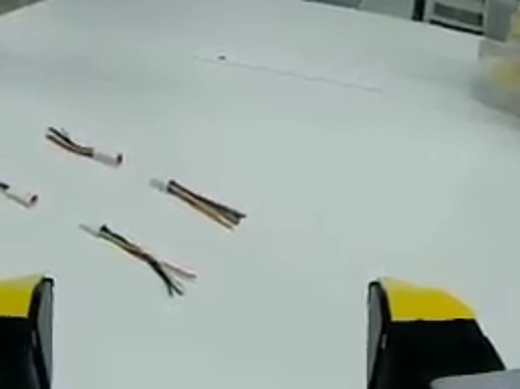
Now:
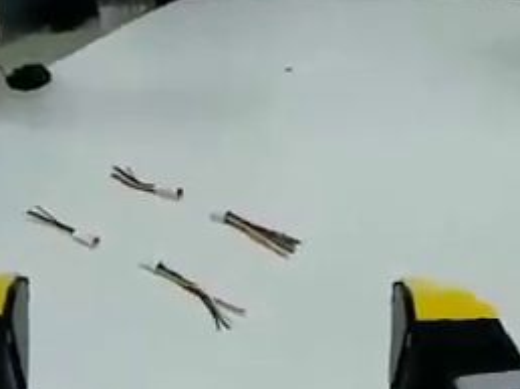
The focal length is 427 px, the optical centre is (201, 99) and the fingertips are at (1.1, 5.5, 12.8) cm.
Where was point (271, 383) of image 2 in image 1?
[227, 351]
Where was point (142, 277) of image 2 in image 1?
[84, 238]
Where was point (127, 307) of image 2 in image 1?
[70, 268]
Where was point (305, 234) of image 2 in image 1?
[249, 209]
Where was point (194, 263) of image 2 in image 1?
[138, 227]
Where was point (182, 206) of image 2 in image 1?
[122, 172]
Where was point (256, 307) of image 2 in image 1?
[205, 275]
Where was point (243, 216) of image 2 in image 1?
[187, 186]
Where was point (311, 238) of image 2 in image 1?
[255, 213]
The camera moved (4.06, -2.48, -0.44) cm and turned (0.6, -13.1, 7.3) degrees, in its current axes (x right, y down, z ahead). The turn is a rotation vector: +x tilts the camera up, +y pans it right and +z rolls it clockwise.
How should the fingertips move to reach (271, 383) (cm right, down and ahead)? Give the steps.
Same point in image 1: (227, 351)
Lens distortion: significant, but it mostly cancels in the depth
With the camera's turn undone = (227, 351) rotated by (-0.6, 13.1, -7.3) degrees = (363, 358)
Parallax in x = 363 - 271 = 92 px
Pixels from centre = 363 - 201 = 162 px
Depth = (focal length * move right - pixels from centre * move ahead) / parallax = (427 * 4.06 - 162 * (-0.44)) / 92 = (1733.62 - (-71.28)) / 92 = 1804.9 / 92 = 19.6 cm
Right of the camera: about 3.9 cm
Down from the camera: about 15.8 cm
From the fingertips = (right, down, depth) - fingertips = (3.9, 15.8, 19.6) - (1.1, 5.5, 12.8) = (2.8, 10.3, 6.8) cm
Between the fingers? no
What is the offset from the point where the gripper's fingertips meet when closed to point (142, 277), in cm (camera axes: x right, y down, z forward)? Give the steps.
Same point in image 1: (84, 238)
Lens distortion: significant, but it mostly cancels in the depth
With the camera's turn undone = (84, 238) rotated by (-0.6, 13.1, -7.3) degrees = (202, 246)
Parallax in x = 202 - 142 = 60 px
Pixels from centre = 202 - 201 = 1 px
Depth = (focal length * move right - pixels from centre * move ahead) / parallax = (427 * 4.06 - 1 * (-0.44)) / 60 = (1733.62 - (-0.44)) / 60 = 1734.06 / 60 = 28.9 cm
Right of the camera: about -4.3 cm
Down from the camera: about 12.9 cm
From the fingertips = (right, down, depth) - fingertips = (-4.3, 12.9, 28.9) - (1.1, 5.5, 12.8) = (-5.4, 7.4, 16.1) cm
Between the fingers? no
